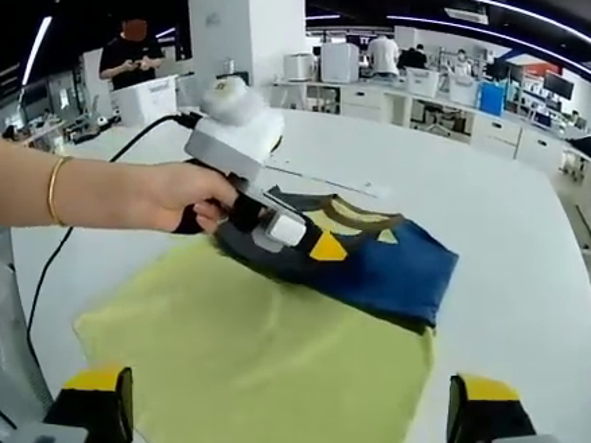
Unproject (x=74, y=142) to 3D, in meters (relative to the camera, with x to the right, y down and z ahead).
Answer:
(-1.261, -0.489, 1.222)

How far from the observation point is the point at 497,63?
12.559 ft

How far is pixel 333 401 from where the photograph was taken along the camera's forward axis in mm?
203

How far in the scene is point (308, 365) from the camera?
0.772 ft

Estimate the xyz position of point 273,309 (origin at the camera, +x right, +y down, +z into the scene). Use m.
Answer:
(-0.023, 0.094, 0.294)

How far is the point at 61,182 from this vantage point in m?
0.164

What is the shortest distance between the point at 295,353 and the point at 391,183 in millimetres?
415

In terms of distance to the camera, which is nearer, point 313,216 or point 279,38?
point 313,216

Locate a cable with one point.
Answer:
(50, 257)

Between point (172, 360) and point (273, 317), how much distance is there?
0.378 ft

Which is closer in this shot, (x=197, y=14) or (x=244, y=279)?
(x=244, y=279)

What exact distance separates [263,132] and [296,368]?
206 mm

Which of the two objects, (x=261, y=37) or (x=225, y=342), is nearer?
(x=225, y=342)

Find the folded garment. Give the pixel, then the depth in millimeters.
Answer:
(377, 263), 346 millimeters

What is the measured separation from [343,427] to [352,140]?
0.753 metres

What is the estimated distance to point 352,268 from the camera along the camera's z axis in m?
0.337

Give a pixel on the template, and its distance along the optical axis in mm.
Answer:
(341, 177), 581 mm

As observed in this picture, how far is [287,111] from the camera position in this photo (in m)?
1.206

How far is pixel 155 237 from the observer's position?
41.2cm

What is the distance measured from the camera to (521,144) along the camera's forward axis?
1.587m
